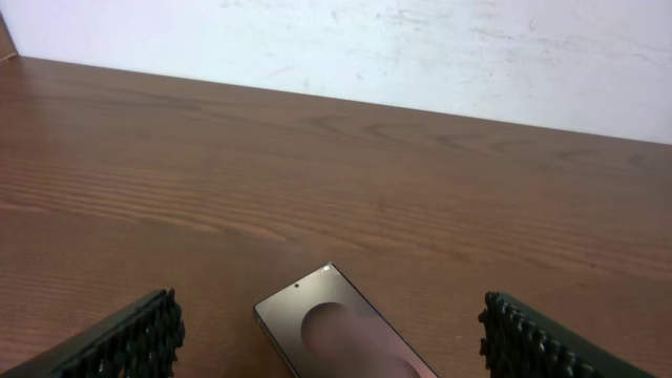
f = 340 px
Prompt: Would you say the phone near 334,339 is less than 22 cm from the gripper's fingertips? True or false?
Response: True

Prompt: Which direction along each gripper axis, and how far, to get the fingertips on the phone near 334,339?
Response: Left by 0.3 cm, then down by 13.4 cm, then forward by 10.3 cm

